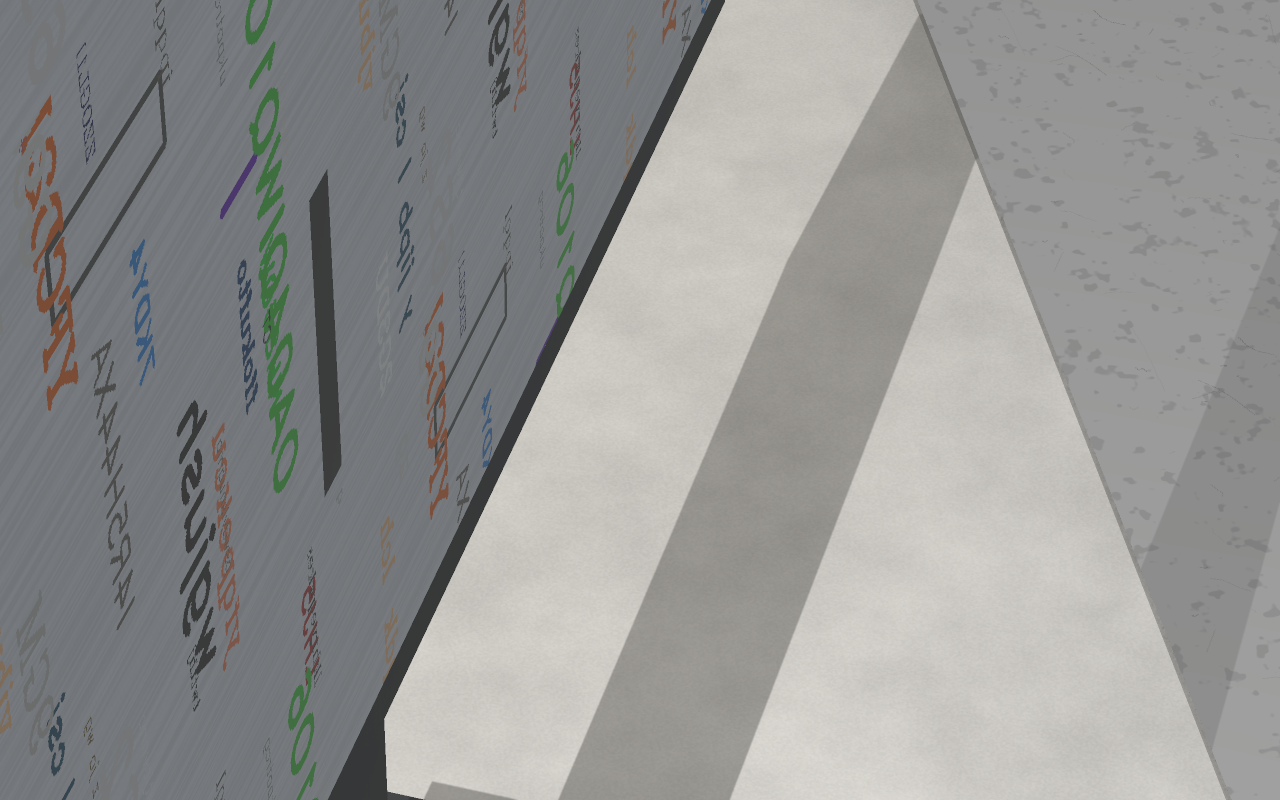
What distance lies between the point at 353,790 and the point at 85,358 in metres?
0.26

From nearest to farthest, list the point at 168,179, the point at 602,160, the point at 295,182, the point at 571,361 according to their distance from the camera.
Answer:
the point at 168,179
the point at 295,182
the point at 602,160
the point at 571,361

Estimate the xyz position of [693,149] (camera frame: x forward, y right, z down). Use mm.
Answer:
(1274, 15, -71)

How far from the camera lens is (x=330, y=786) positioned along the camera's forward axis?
2.822 feet

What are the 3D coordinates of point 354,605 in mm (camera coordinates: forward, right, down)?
(852, -54, 39)

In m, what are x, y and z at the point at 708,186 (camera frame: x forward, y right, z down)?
(1.261, 0.019, -0.060)

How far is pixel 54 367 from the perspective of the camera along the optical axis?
0.66 metres

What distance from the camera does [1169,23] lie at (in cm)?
235.4

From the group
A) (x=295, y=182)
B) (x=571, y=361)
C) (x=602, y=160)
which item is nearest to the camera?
(x=295, y=182)

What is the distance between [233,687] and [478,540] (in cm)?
36.6

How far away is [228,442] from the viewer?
754 millimetres

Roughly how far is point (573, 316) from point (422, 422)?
116 millimetres

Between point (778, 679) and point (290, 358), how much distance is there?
353 mm

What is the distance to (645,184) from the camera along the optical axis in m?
1.26

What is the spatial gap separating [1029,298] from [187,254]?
0.54 meters

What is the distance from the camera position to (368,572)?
85.7 cm

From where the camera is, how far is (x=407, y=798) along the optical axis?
106.5 centimetres

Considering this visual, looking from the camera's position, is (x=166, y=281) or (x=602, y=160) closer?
(x=166, y=281)

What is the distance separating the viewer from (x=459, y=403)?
901mm

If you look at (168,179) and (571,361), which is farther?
(571,361)

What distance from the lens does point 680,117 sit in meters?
1.29

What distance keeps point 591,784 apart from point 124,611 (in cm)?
37.8

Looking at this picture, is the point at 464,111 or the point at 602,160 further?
the point at 602,160
